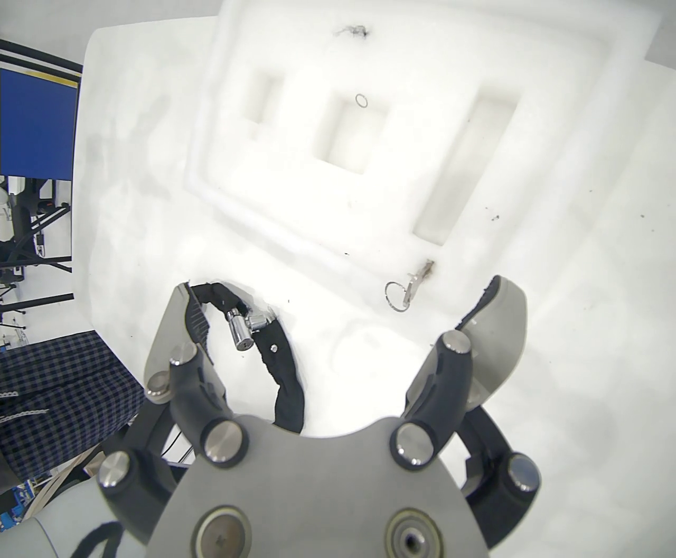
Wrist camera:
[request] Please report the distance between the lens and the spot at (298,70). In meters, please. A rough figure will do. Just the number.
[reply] 0.19
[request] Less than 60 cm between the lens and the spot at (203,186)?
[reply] Yes.
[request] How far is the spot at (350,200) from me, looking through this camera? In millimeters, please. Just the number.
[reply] 192
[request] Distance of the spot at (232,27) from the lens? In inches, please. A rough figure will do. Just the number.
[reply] 8
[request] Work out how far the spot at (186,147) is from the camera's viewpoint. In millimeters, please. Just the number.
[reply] 312
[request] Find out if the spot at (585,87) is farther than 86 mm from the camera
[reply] Yes.
